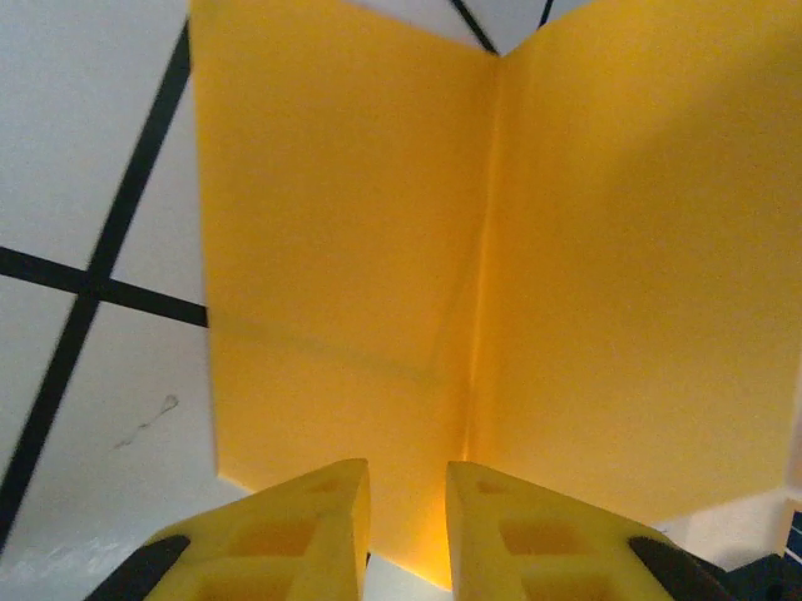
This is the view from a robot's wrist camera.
In the gripper's own frame, what is the left/right and up/down move toward the strip at (x=31, y=441)? Left 6.1cm, up 1.7cm.
Along the viewing direction, how far away is the strip at (x=31, y=441)? ~8.0cm.
